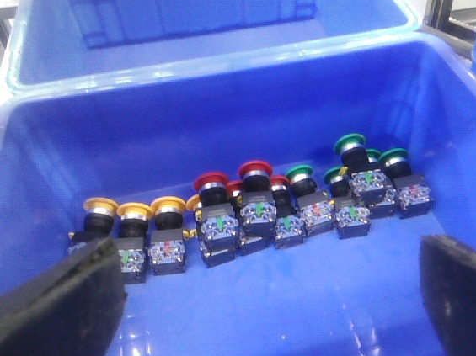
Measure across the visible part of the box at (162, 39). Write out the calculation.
Real size ≈ 36.2 cm
Edge pixels: (12, 39), (361, 39)
Apparent size = 361 - 12 = 349 px
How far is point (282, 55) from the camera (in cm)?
40.6
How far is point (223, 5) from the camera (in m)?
0.676
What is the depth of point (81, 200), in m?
0.459
